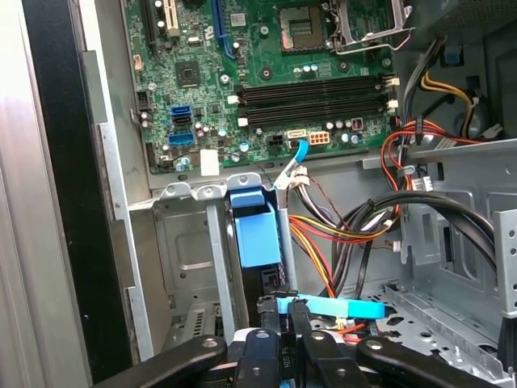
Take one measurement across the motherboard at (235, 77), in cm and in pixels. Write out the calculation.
Real size ≈ 24.1 cm
Edges: (136, 87), (391, 62)
Apparent size = √((391 − 136)² + (87 − 62)²) = 256 px
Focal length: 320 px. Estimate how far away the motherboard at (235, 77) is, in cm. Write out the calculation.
Depth = focal length × real size / apparent size = 320 × 24.1 / 256 = 30.1 cm
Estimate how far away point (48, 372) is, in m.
0.31
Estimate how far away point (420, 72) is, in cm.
29.7
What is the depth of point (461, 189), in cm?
24.3
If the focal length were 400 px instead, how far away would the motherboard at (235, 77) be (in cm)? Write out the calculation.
Depth = focal length × real size / apparent size = 400 × 24.1 / 256 = 37.7 cm
